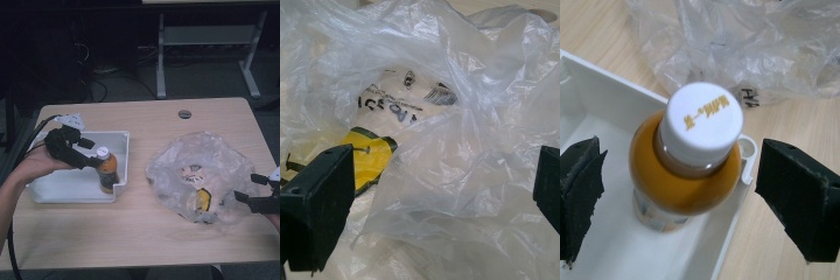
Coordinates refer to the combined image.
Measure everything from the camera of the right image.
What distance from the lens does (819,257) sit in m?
0.081

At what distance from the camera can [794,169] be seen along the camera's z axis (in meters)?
0.087

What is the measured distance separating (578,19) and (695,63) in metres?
0.189

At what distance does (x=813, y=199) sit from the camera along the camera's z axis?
0.079m

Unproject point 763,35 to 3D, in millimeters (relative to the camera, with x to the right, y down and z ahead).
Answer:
(54, -91, 233)

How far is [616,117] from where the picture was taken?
24.2cm

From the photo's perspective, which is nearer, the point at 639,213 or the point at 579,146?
the point at 579,146

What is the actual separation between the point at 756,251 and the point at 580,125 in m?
0.214

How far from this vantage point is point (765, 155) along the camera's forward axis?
0.101 metres

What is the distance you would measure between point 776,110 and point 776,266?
6.64 inches

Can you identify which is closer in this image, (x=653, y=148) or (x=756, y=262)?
(x=653, y=148)

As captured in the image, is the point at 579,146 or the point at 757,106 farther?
the point at 757,106

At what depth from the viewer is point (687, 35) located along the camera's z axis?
25.4 cm

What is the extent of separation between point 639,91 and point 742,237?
16.5cm

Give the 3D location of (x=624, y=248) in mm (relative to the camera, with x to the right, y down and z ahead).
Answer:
(-68, 97, 219)

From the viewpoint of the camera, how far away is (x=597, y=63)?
292 mm

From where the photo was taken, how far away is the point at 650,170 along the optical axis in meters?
0.114
